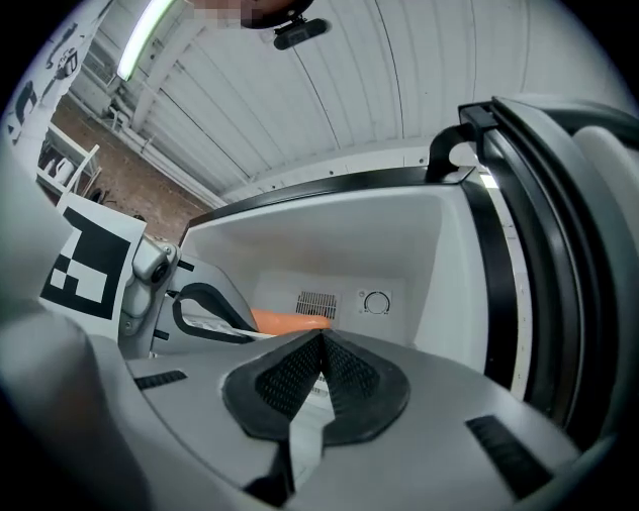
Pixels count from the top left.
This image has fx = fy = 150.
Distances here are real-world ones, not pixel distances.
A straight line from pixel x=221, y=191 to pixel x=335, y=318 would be 329.9 cm long.
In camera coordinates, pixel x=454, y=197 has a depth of 7.6 cm.
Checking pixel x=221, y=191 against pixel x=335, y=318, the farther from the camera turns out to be pixel x=221, y=191.
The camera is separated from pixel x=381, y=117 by 114.0 cm.
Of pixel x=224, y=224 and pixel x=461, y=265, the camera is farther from pixel x=224, y=224.
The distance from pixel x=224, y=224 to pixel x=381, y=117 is 181.0 cm.
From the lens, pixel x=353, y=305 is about 27.5 cm away.
